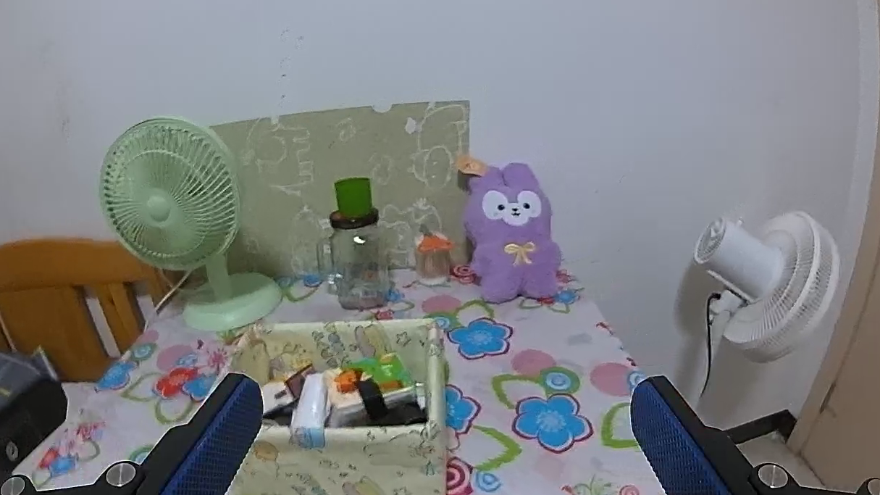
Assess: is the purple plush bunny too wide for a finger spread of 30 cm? No
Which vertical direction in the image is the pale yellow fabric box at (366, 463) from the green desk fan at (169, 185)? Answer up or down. Down
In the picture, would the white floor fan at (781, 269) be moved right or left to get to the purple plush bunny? Left
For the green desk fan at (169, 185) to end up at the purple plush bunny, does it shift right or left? Right
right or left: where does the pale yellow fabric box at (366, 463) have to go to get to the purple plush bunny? Right
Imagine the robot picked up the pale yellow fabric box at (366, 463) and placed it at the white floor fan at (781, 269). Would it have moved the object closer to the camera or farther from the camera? Farther
